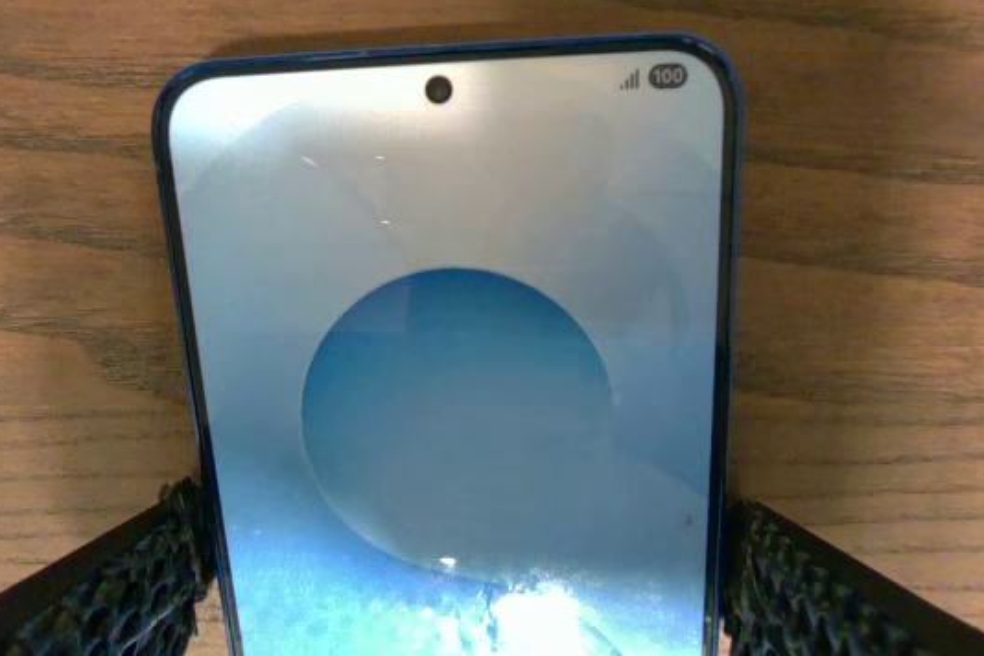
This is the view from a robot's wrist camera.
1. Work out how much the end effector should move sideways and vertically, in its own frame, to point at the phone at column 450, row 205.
left: 1mm; up: 51mm
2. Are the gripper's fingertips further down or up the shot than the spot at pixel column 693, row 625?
up
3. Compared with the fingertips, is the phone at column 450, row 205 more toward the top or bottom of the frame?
top
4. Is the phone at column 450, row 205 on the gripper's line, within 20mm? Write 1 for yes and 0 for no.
0
